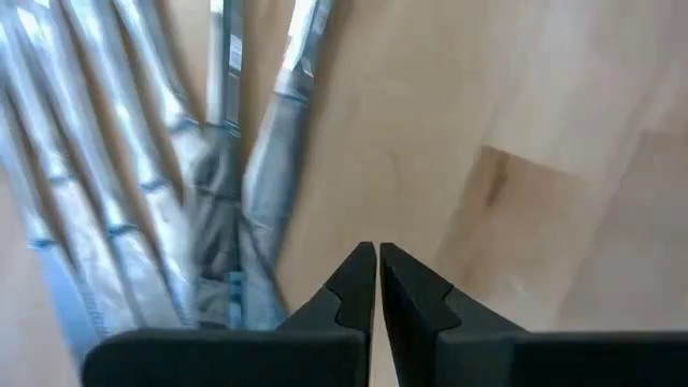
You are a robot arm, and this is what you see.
Q1. Report the depth value at the point at x=487, y=49. Measure in cm.
A1. Around 11.5cm.

Q2. Report the depth value at the point at x=195, y=304. Measure in cm.
A2. Around 13.5cm.

Q3. Report the depth value at the point at x=496, y=74. Measure in cm.
A3. Around 11.4cm.

Q4. Report the depth value at the point at x=655, y=71. Measure in cm.
A4. Around 10.6cm.

Q5. Report the depth value at the point at x=651, y=38. Measure in cm.
A5. Around 10.6cm.

